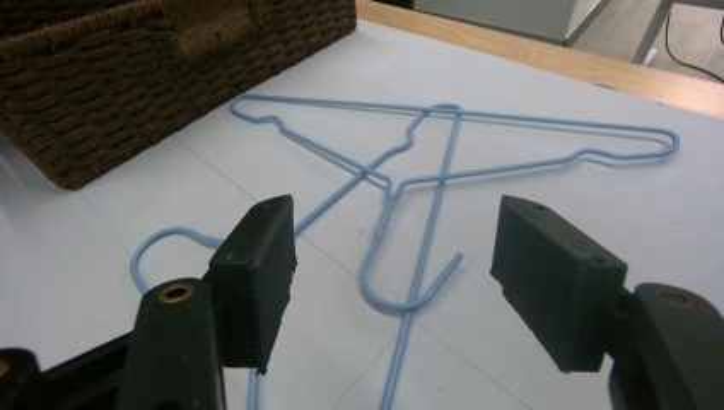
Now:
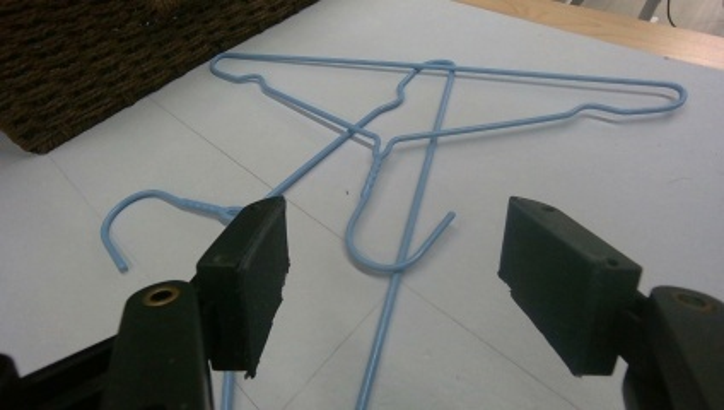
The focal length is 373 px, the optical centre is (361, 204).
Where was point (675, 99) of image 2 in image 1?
[669, 145]
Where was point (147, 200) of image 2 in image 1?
[173, 237]
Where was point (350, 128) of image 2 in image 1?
[363, 170]
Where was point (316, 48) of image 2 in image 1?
[330, 90]
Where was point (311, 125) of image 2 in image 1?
[326, 166]
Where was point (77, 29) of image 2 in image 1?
[114, 78]
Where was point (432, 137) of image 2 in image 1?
[441, 180]
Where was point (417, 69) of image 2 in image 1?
[425, 112]
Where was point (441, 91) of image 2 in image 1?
[448, 134]
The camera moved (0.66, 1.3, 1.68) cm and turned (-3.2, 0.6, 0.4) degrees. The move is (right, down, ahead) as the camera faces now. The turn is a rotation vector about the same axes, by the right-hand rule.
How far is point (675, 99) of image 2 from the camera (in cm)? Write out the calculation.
Same point in image 1: (669, 145)
Lens distortion: small
Without the rotation = (669, 145) rotated by (3.2, -0.6, -0.4) degrees = (665, 122)
Disparity in y = 122 - 99 = 23 px
Pixels from centre = 122 - 204 = -82 px
Depth = (focal length * move down - pixels from centre * move ahead) / disparity = (373 * 1.3 - (-82) * 1.68) / 23 = (484.9 - (-137.76)) / 23 = 622.66 / 23 = 27.1 cm
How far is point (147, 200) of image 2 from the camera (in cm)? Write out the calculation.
Same point in image 1: (173, 237)
Lens distortion: small
Without the rotation = (173, 237) rotated by (3.2, -0.6, -0.4) degrees = (169, 218)
Disparity in x = 169 - 147 = 22 px
Pixels from centre = 169 - 361 = -192 px
Depth = (focal length * move right - pixels from centre * move ahead) / disparity = (373 * 0.66 - (-192) * 1.68) / 22 = (246.18 - (-322.56)) / 22 = 568.74 / 22 = 25.9 cm
